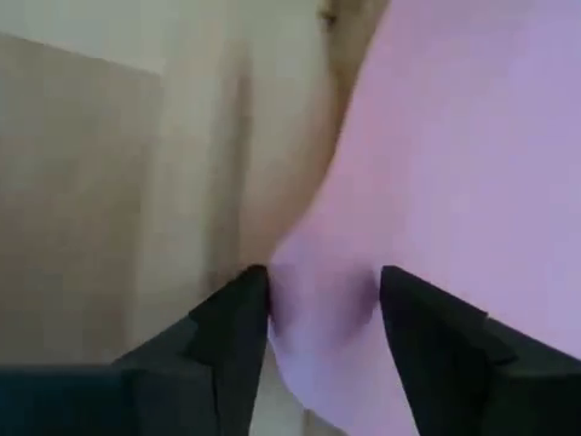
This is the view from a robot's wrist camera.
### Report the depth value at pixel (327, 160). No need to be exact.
125 mm

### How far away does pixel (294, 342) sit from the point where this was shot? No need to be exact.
113 mm

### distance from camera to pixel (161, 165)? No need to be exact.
101 mm

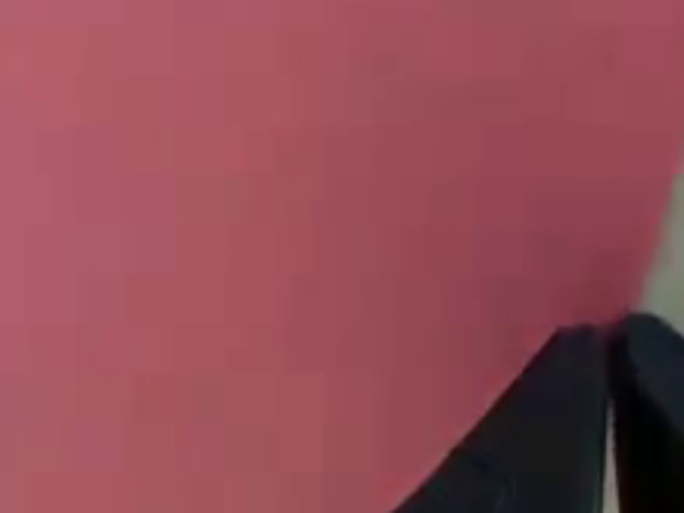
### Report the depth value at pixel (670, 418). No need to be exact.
77 mm

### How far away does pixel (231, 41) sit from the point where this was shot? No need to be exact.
110 mm

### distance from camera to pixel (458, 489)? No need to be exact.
68 mm

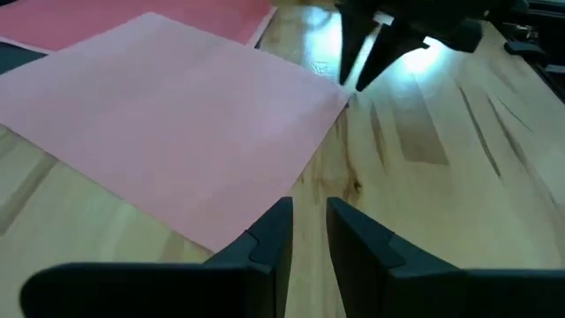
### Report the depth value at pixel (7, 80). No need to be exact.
286 mm

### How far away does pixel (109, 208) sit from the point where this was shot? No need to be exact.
210 mm

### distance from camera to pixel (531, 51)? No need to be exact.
428 mm

